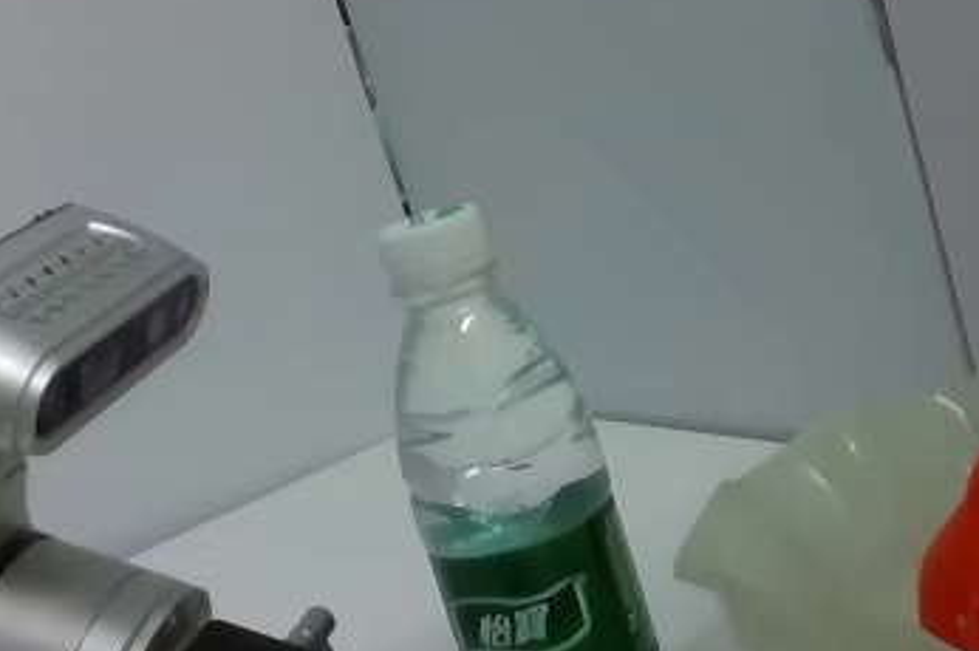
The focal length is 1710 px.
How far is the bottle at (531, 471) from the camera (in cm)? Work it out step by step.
Actual span ≈ 5.8 cm
Edges: (413, 508), (600, 451)
Span in the image = √((600 - 413)² + (508 - 451)²) = 195 px
Distance = focal length × actual span / span in the image = 1710 × 5.8 / 195 = 50.9 cm
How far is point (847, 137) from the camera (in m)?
0.685
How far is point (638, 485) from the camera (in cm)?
78.9
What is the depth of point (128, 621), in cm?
39.7
